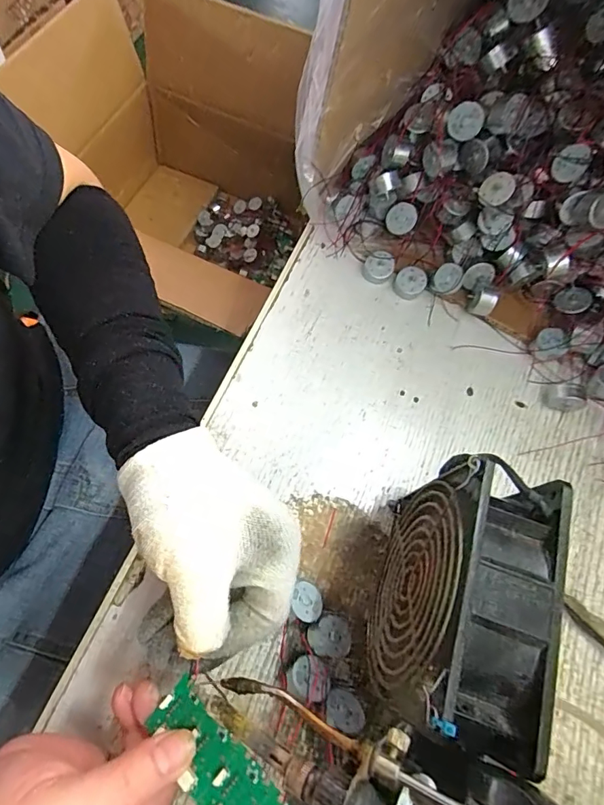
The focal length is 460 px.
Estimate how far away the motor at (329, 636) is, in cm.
28.3
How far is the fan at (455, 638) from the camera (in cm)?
24.4
